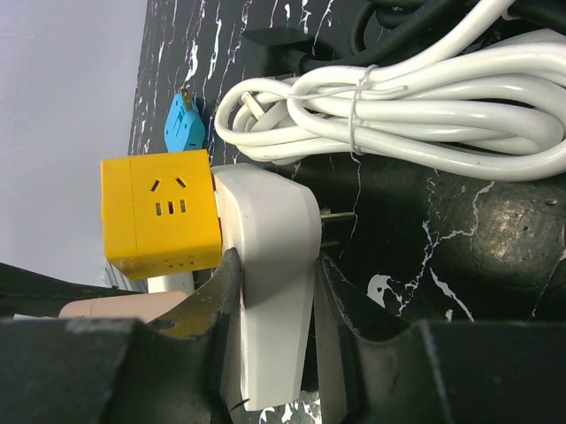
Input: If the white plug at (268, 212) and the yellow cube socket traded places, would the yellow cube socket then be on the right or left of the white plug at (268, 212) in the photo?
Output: right
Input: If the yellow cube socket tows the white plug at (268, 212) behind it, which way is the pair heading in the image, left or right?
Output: left
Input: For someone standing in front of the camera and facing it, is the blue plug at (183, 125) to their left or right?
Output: right
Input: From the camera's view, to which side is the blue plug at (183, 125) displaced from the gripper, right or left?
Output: left
